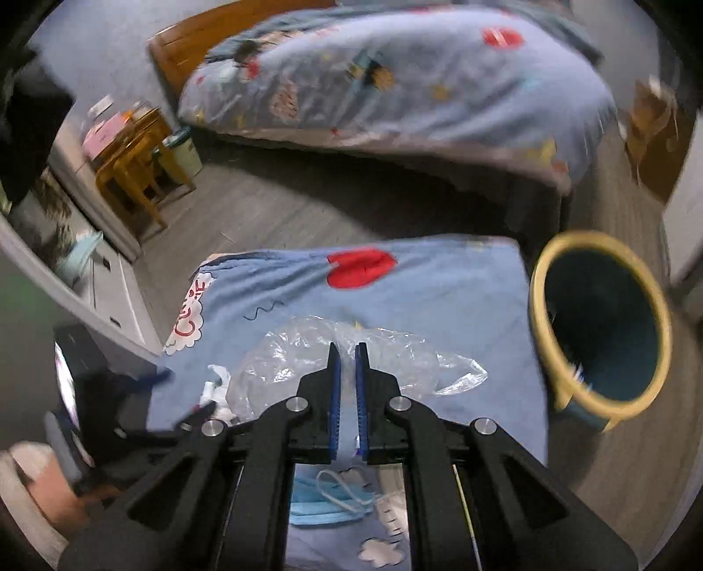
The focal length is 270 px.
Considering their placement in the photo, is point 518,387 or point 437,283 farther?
point 437,283

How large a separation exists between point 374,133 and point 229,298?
0.46m

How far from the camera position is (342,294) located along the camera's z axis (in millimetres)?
350

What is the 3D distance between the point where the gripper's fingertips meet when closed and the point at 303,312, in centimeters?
22.8

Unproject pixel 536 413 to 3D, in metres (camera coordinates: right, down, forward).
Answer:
(0.201, 0.133, 0.213)

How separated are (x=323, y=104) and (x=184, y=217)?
831mm

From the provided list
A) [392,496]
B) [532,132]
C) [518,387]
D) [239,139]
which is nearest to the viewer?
[392,496]

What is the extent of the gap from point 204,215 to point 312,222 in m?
0.55

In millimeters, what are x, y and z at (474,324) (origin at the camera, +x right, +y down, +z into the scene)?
(147, 42, 286)

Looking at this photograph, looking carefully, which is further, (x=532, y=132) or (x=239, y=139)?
(x=239, y=139)

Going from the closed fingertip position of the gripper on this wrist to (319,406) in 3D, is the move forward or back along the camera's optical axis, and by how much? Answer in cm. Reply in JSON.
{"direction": "back", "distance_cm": 5.0}

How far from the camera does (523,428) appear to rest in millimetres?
208

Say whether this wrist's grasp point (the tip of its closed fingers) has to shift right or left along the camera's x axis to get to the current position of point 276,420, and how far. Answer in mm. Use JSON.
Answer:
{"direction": "left", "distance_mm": 22}

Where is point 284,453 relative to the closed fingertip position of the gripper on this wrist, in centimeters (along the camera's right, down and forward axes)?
(-1.7, 0.5, -7.2)

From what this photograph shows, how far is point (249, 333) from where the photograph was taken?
0.35m

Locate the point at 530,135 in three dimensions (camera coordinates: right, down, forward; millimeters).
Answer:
(246, -205, 258)

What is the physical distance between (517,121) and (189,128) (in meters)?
1.57

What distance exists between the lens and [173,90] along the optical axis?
1187mm

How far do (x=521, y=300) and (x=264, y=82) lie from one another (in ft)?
3.20

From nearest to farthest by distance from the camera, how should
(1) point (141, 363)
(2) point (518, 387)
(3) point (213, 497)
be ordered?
1. (3) point (213, 497)
2. (2) point (518, 387)
3. (1) point (141, 363)

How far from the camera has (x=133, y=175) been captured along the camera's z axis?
108.2cm

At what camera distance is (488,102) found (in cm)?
31.1

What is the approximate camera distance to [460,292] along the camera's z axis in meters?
0.31

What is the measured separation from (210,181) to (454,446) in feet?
4.79

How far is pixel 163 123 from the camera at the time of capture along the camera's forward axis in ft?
3.63

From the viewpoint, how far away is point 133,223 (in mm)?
1080
